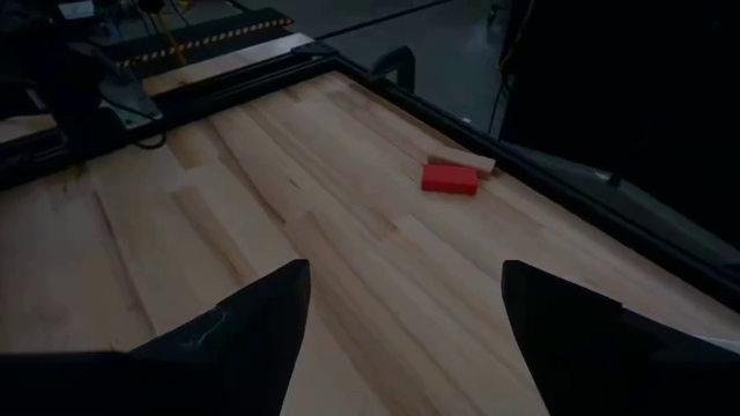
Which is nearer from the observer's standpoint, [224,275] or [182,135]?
[224,275]

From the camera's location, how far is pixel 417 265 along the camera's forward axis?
1.160 feet

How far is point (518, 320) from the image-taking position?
0.097m

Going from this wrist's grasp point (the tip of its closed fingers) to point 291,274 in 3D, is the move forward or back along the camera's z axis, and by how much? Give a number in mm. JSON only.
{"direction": "back", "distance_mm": 17}

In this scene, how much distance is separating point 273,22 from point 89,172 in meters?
3.044

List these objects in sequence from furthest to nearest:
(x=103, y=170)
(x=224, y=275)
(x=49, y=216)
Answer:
(x=103, y=170), (x=49, y=216), (x=224, y=275)

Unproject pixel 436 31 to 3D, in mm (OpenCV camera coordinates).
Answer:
(502, -1416, 2981)

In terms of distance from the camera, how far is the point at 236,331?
2.55 inches

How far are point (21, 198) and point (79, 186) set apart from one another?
59 mm

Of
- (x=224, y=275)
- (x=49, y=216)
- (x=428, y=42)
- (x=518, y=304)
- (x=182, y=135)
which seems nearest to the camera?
(x=518, y=304)

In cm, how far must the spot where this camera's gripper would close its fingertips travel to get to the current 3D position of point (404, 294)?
23.1

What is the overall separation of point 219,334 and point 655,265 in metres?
0.411

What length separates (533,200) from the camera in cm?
41.2

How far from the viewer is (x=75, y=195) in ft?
1.404

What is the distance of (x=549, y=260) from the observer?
1.166 feet

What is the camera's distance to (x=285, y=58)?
630 millimetres

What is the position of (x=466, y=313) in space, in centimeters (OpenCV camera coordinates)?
(7.9, 8.8, 31.8)

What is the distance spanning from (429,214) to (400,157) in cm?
10.0

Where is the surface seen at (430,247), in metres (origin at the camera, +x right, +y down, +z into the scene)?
(0.056, 0.037, 0.368)

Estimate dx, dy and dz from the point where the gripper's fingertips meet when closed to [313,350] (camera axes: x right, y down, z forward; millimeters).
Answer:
(-58, 93, 188)

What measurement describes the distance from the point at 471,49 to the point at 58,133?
2756 millimetres

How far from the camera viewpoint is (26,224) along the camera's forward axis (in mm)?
397

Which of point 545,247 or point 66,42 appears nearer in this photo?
point 545,247

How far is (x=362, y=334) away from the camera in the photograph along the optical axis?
0.306 meters

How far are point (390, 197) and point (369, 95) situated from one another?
22.7 cm

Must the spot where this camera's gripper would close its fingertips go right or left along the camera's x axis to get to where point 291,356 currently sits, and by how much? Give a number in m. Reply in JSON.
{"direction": "left", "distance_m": 0.030}

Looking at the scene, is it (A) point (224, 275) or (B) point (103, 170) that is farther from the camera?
(B) point (103, 170)
